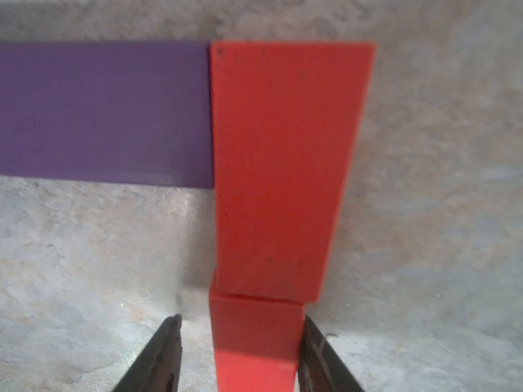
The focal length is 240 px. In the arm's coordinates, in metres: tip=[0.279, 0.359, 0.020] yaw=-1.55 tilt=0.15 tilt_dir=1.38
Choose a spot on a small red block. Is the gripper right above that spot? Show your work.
Small red block: at (256, 330)
Where the gripper would land: (238, 324)
Error right in the picture ≈ 0.007 m
Error up in the picture ≈ 0.013 m, ignoring height (the point only appears below the landing spot because of the viewpoint)
Picture right, in the arm's axes = (cos(yaw), sin(yaw)) = (cos(-1.55), sin(-1.55)) = (0.021, -1.000)
Picture up, in the arm's axes = (-sin(yaw), cos(yaw)) = (1.000, 0.021)
Move = error right × picture right + error up × picture up = 0.007 × (0.021, -1.000) + 0.013 × (1.000, 0.021) = (0.013, -0.007) m
New position = tip + move = (0.279, 0.359) + (0.013, -0.007) = (0.292, 0.352) m
Length of the move = √(0.013² + (-0.007)²) = 0.015 m
Lined up (within 0.02 m)? 0.015 < 0.02, so yes
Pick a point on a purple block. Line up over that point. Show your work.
Purple block: at (88, 112)
Where the gripper would land: (238, 324)
Error right in the picture ≈ -0.032 m
Error up in the picture ≈ 0.077 m
Picture right, in the arm's axes = (cos(yaw), sin(yaw)) = (cos(-1.55), sin(-1.55)) = (0.021, -1.000)
Picture up, in the arm's axes = (-sin(yaw), cos(yaw)) = (1.000, 0.021)
Move = error right × picture right + error up × picture up = -0.032 × (0.021, -1.000) + 0.077 × (1.000, 0.021) = (0.076, 0.034) m
New position = tip + move = (0.279, 0.359) + (0.076, 0.034) = (0.355, 0.393) m
Length of the move = √(0.076² + 0.034²) = 0.083 m
Already lined up (within 0.02 m)? 0.083 ≥ 0.02, so no
